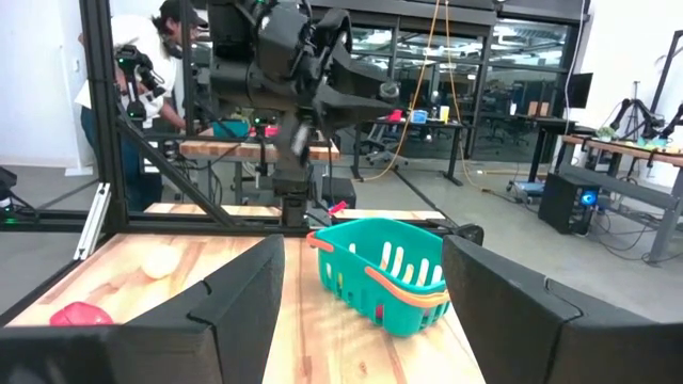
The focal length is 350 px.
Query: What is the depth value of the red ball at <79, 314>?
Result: around 38.8 cm
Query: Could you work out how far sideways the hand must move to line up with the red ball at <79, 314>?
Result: left by 30.9 cm
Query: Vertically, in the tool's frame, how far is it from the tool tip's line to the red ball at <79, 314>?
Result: down by 21.2 cm
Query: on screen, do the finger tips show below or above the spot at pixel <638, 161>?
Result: below
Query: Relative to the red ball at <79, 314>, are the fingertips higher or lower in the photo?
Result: higher
